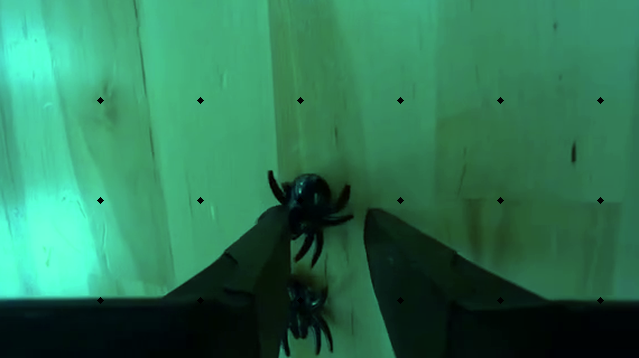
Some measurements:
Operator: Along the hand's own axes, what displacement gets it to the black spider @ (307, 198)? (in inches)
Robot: left 0.3 inches, up 0.3 inches and forward 0.0 inches
